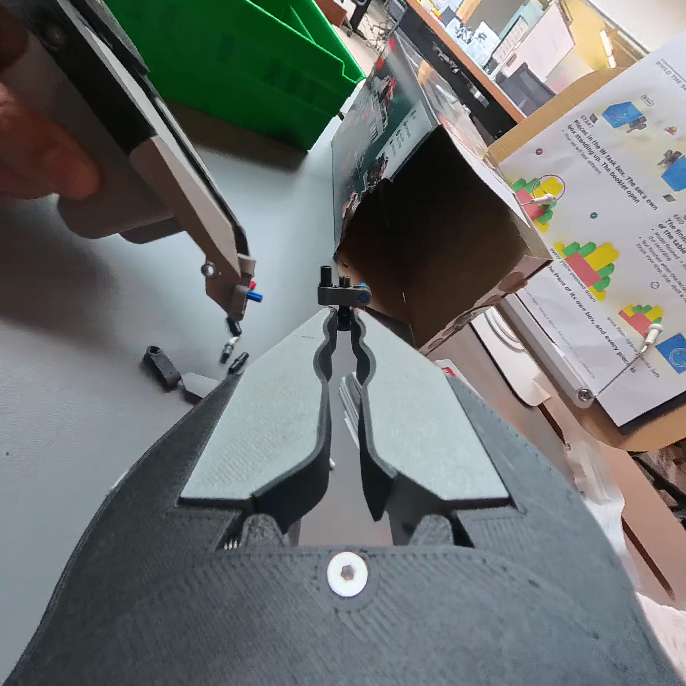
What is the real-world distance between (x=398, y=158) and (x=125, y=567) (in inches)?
11.88

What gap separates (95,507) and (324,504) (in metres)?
0.110

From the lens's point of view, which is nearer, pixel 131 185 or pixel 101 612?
pixel 101 612

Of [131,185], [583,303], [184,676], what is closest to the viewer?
[184,676]

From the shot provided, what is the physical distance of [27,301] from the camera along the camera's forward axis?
165mm

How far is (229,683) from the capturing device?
0.040 meters

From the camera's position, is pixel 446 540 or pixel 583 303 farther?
pixel 583 303

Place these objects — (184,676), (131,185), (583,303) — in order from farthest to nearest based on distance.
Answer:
1. (583,303)
2. (131,185)
3. (184,676)

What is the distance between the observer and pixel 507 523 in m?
0.060

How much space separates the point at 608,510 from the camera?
1.059 feet

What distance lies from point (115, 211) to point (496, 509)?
0.578 ft

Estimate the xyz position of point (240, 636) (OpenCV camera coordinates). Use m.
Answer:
(-0.013, 0.038, 0.044)

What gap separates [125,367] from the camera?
17.5cm

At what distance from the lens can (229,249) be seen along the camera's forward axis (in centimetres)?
15.7

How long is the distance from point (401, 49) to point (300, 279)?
283 mm

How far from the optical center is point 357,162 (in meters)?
0.357

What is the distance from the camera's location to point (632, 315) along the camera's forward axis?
318 millimetres

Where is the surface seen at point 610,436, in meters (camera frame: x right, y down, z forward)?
(0.256, 0.089, 0.319)

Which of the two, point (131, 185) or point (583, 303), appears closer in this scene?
point (131, 185)

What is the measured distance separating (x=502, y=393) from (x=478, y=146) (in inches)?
10.09

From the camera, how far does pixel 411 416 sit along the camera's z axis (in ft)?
0.271

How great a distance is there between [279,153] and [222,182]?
11.8cm

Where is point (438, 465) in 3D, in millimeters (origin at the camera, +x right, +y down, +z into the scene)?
(20, 26, 70)
